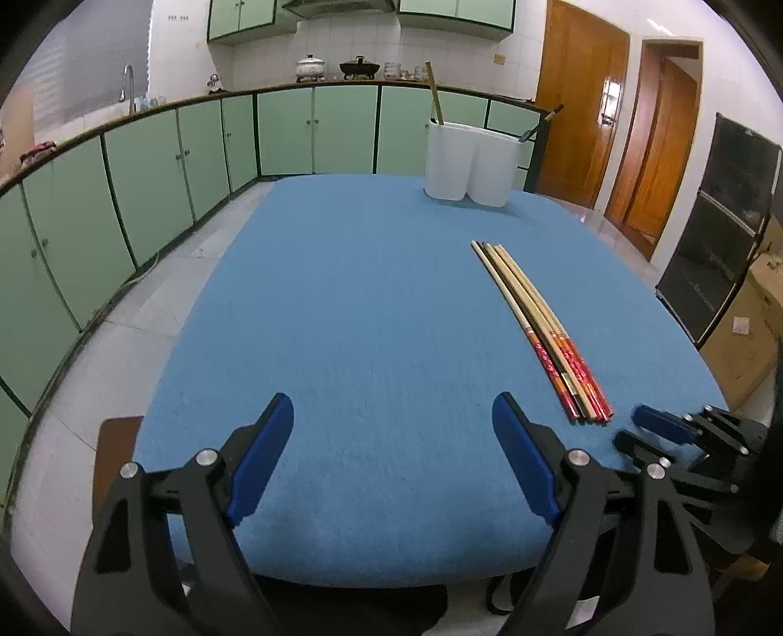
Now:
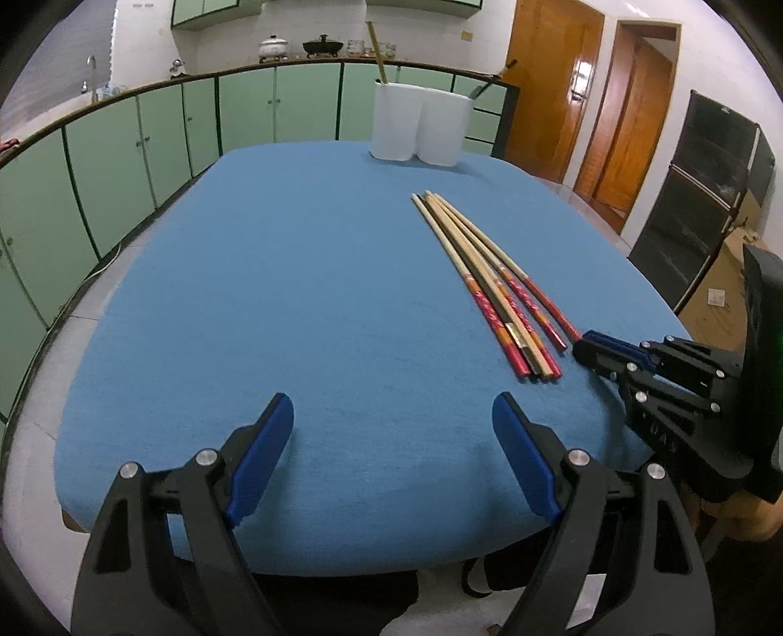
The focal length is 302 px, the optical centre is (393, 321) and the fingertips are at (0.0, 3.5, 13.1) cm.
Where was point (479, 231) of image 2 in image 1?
[536, 284]
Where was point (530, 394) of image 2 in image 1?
[576, 433]
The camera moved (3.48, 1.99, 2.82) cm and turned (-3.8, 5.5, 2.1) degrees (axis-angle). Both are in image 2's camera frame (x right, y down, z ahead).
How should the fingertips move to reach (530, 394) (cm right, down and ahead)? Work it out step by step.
Same point in image 1: (576, 433)
Lens distortion: too large to triangulate
Depth ≈ 15.4 cm
Right of the camera ≈ 7.7 cm
Down from the camera ≈ 4.1 cm
Offset = (right, down, depth) − fingertips = (7.7, 4.1, 15.4) − (0.0, 3.5, 13.1) = (7.7, 0.6, 2.3) cm
If I closed now, would that point be between the fingertips? no
